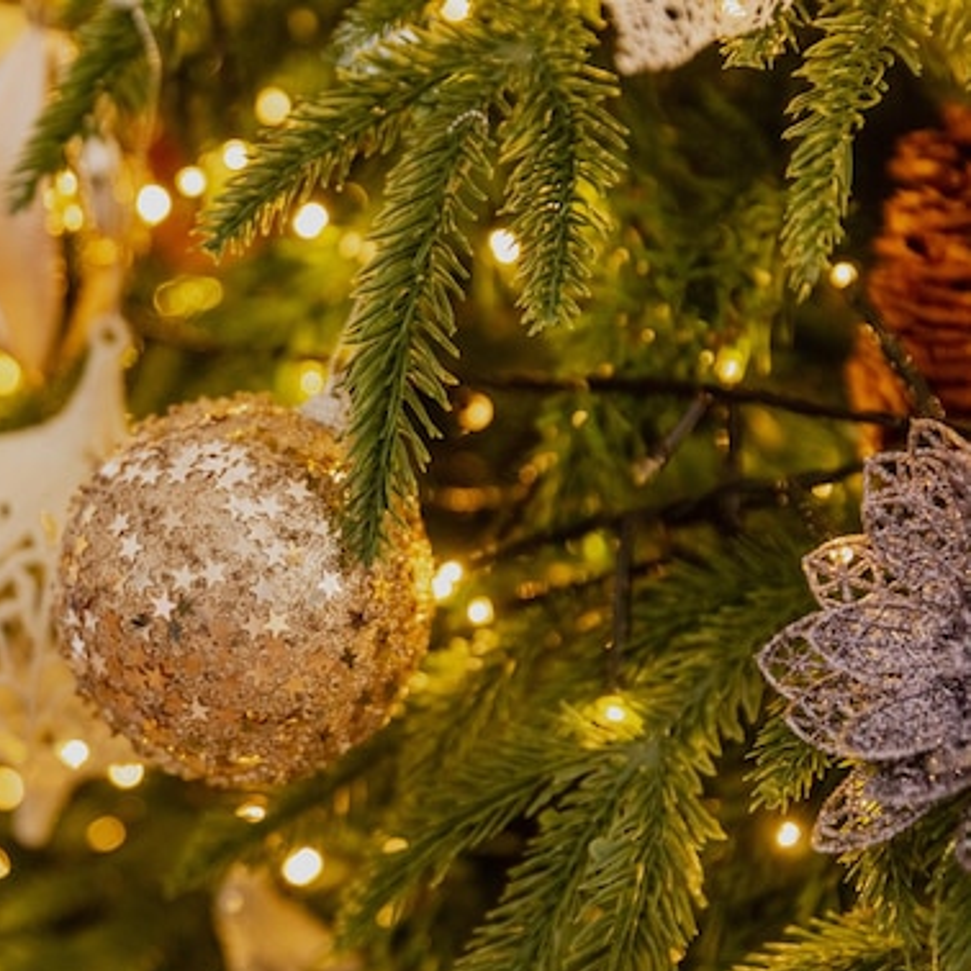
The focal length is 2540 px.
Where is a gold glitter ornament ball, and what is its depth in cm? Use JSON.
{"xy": [235, 597], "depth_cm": 51.9}
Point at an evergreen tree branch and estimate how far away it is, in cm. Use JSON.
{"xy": [409, 319], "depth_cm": 50.0}
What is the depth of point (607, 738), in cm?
54.3
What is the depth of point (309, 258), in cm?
72.1
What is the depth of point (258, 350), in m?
0.708
